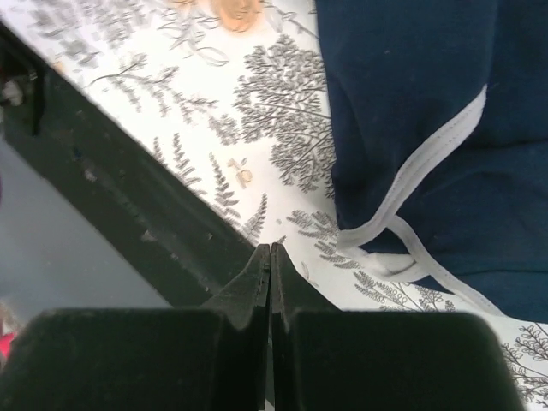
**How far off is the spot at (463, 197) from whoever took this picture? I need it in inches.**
~5.3 inches

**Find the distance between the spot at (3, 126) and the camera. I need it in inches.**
~12.9 inches

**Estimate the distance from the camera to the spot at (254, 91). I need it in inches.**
~7.0 inches

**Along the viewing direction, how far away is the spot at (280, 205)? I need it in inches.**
~7.7 inches

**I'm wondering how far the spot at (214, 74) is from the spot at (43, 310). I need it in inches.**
~18.3 inches

